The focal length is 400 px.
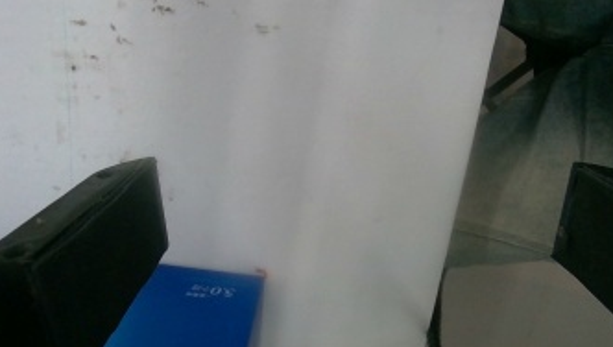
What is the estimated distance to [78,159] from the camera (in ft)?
0.99

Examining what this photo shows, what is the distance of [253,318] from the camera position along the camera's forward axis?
0.924 ft

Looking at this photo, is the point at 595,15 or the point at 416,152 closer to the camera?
the point at 416,152

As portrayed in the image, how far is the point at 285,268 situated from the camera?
32.1cm

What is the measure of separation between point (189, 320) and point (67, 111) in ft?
0.56

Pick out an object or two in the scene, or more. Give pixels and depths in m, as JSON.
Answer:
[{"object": "white sheet", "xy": [298, 122], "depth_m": 0.288}, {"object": "blue box", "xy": [196, 325], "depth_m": 0.265}]

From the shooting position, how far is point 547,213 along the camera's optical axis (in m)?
0.39

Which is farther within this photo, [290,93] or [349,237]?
[349,237]

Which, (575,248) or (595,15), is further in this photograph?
(595,15)

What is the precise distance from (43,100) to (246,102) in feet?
0.48

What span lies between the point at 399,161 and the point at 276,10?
13.8 cm

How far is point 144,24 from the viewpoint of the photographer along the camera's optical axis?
0.892ft

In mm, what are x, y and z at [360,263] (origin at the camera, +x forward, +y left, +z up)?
(318, -43, -71)

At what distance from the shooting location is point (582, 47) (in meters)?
0.41

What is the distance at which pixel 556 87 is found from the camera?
0.42 m

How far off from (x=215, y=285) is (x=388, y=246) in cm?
13.6

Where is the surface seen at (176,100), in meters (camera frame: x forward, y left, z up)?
(0.286, 0.093, 0.052)

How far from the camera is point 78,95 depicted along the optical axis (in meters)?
0.29
